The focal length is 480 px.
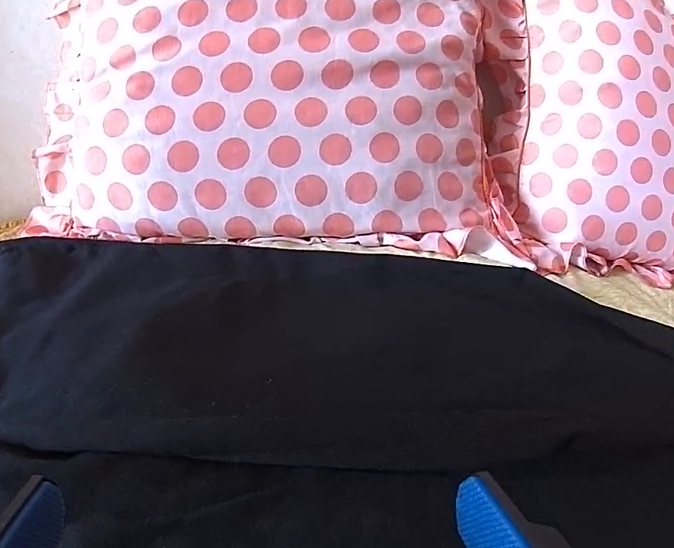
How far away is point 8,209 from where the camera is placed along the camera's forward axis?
0.513m

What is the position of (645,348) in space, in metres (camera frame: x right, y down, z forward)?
(0.201, 0.038, 0.258)

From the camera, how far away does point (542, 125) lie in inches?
18.09

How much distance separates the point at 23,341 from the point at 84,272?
0.101 m

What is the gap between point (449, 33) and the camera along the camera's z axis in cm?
40.5

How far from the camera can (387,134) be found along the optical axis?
40.8cm

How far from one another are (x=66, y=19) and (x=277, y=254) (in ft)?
1.220

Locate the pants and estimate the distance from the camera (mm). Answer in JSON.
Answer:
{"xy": [265, 369], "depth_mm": 240}

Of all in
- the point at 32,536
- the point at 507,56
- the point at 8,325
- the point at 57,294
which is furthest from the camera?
the point at 507,56

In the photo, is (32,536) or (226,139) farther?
(226,139)

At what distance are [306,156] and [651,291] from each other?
0.372 meters

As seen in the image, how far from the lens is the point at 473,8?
413 mm

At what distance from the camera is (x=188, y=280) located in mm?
334

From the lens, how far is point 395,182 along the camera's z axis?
16.34 inches

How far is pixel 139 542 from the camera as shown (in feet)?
0.493

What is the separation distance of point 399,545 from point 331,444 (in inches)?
2.10

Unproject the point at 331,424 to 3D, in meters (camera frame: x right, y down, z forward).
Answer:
(-0.002, 0.068, 0.208)

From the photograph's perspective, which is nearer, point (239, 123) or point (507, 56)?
point (239, 123)
